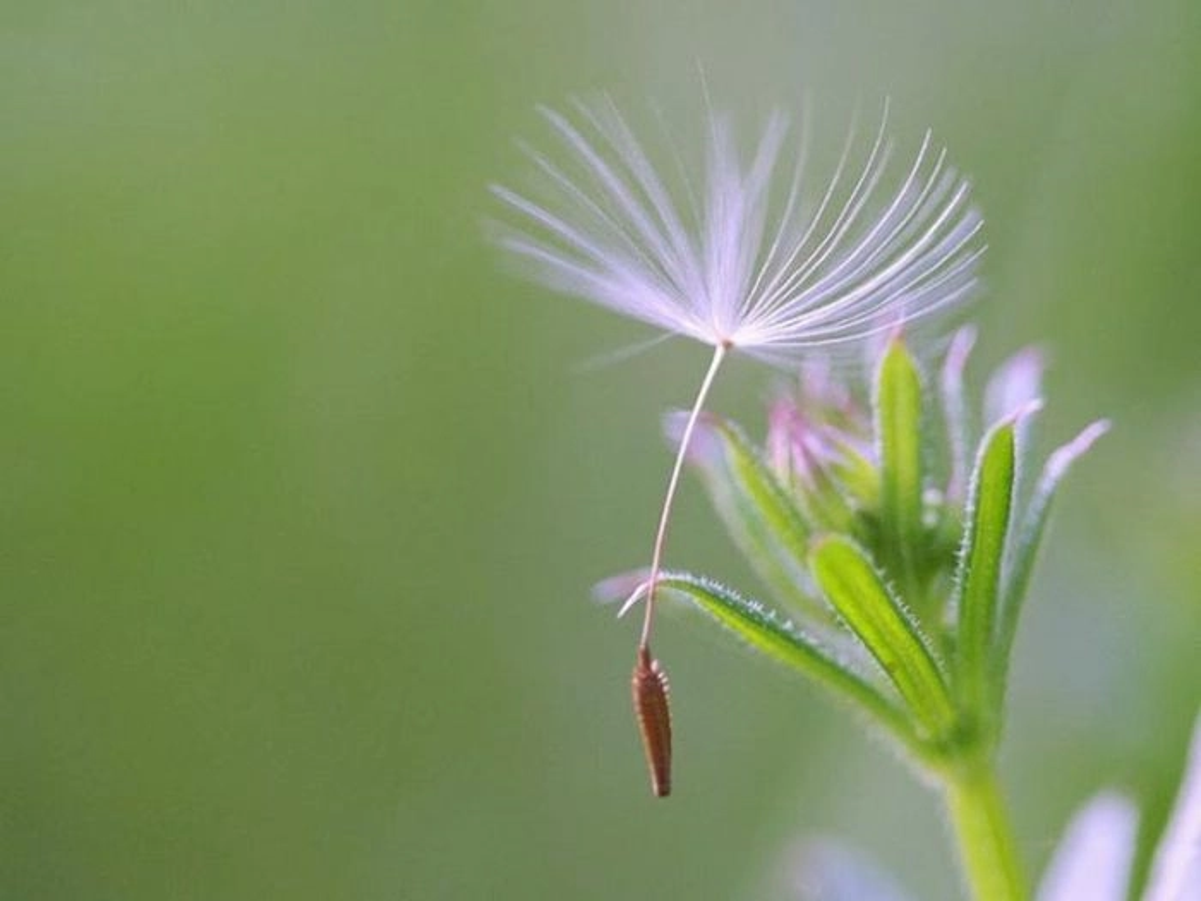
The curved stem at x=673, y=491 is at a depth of 6.7 centimetres.
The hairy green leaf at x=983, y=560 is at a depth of 6.7 centimetres.
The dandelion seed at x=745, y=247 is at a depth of 7.6 centimetres.
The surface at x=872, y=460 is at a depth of 7.3 centimetres.
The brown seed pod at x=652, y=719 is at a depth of 6.6 centimetres.
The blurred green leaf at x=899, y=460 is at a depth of 7.1 centimetres.
